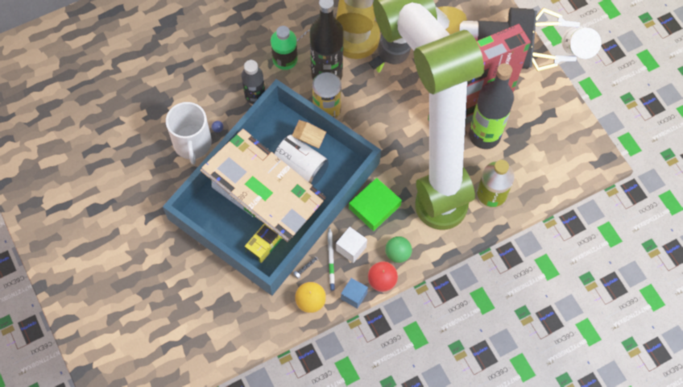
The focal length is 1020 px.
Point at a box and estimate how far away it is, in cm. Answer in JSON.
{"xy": [374, 204], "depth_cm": 227.9}
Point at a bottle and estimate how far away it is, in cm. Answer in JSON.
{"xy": [494, 185], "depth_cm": 220.5}
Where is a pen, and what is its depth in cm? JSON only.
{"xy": [331, 260], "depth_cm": 225.2}
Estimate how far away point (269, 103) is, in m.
2.375
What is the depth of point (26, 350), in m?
3.013
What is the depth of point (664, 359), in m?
3.018
